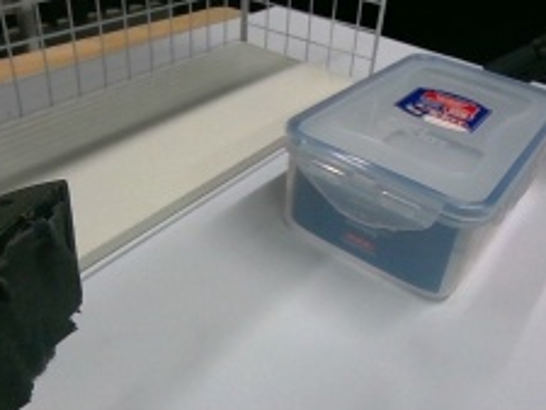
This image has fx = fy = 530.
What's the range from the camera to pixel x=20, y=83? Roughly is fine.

Roughly 44 cm.

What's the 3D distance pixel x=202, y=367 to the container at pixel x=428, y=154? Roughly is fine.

Around 16 cm.

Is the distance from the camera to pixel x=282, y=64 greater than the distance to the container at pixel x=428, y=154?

Yes

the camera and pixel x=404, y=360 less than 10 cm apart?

No

